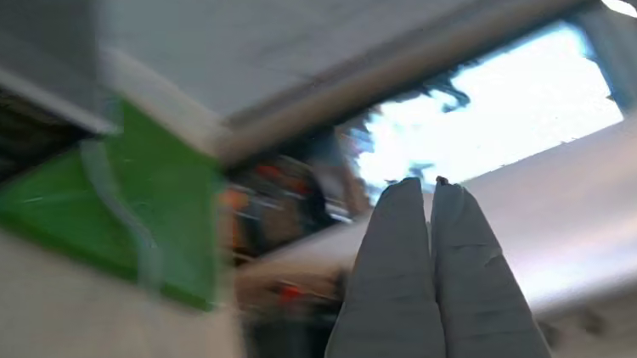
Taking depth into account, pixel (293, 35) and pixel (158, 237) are 36.8 centimetres apart.
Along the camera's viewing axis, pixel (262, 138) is 103.6 centimetres out.
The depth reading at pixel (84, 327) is 67.9 centimetres.
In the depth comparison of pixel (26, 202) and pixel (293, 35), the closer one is pixel (26, 202).
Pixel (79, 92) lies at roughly 38.1 centimetres from the camera.
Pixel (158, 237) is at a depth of 83.0 centimetres.
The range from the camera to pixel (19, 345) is 59.6 centimetres.
